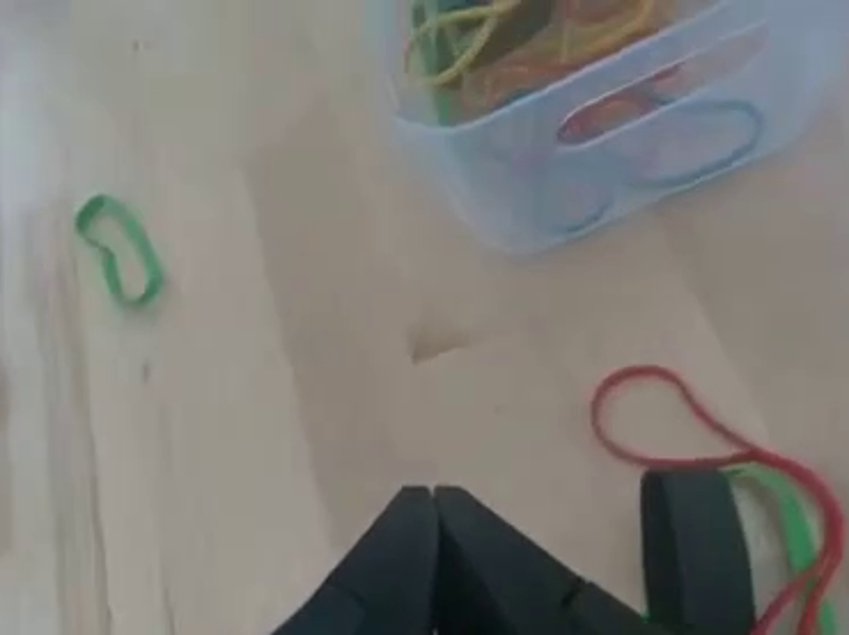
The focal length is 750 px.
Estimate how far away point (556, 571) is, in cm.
7.8
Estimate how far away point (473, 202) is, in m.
0.236
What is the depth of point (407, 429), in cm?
25.9
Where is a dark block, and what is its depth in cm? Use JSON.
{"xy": [691, 562], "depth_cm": 19.4}
